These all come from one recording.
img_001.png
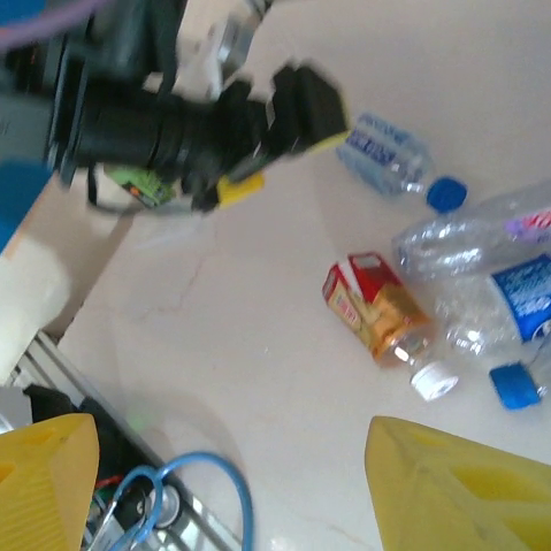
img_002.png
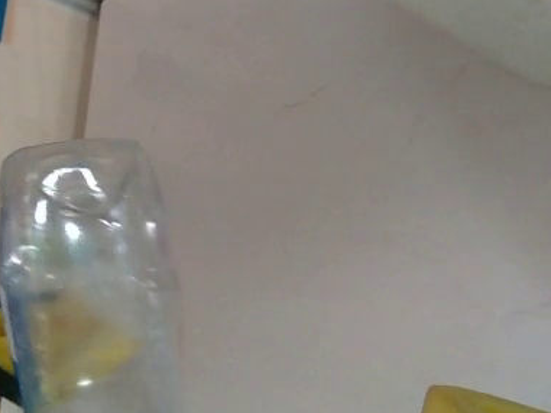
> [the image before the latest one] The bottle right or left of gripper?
Right
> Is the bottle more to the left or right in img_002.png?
Left
